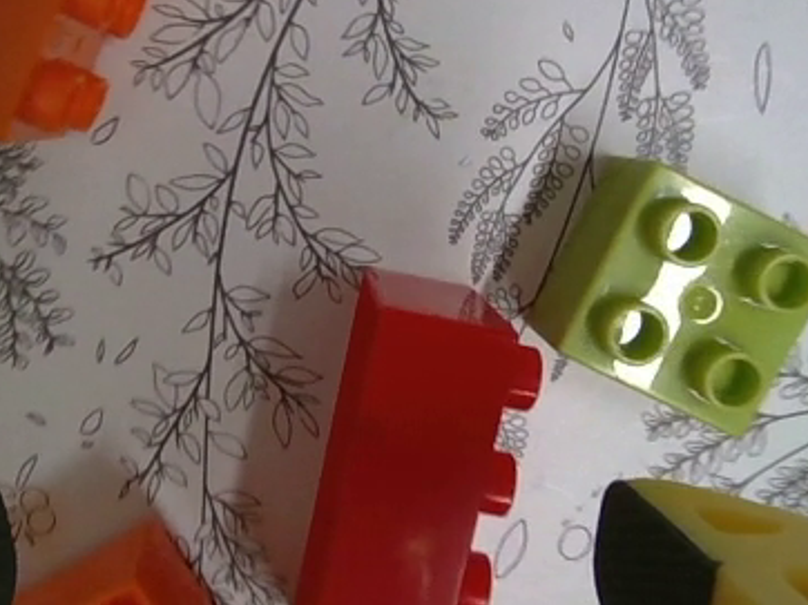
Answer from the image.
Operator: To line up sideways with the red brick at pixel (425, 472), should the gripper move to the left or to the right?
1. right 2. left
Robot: 1.
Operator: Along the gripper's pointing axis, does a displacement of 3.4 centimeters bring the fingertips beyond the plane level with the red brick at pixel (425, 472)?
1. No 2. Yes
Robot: 2.
